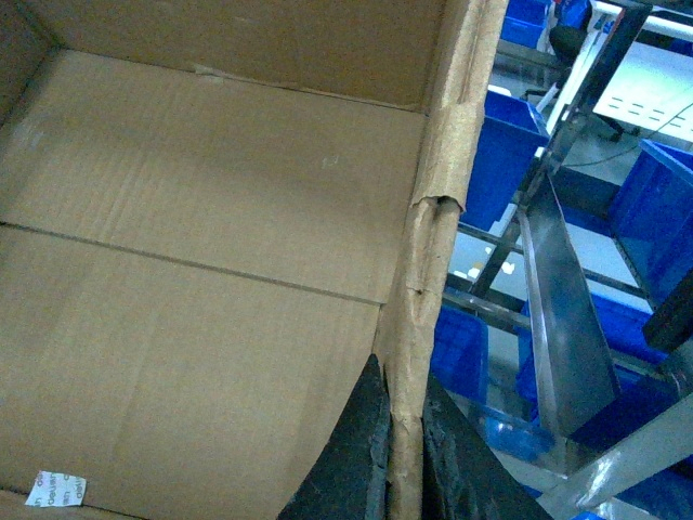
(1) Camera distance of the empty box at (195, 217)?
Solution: 287 millimetres
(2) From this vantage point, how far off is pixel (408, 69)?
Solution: 278 millimetres
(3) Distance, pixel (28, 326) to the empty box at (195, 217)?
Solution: 117 millimetres
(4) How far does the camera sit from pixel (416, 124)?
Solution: 311 millimetres
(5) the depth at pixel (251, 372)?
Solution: 254 millimetres
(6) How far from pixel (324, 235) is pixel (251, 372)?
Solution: 96 millimetres
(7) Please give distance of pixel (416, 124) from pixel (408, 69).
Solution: 42 millimetres
